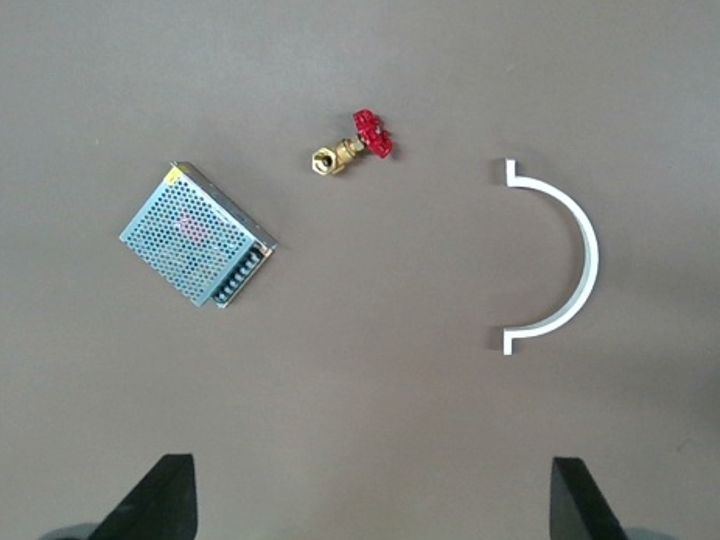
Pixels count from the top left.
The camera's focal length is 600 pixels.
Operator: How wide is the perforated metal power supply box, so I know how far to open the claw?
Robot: It's about 12.9cm across.
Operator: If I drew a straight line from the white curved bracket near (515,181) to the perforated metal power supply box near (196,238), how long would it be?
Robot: Around 32.7cm.
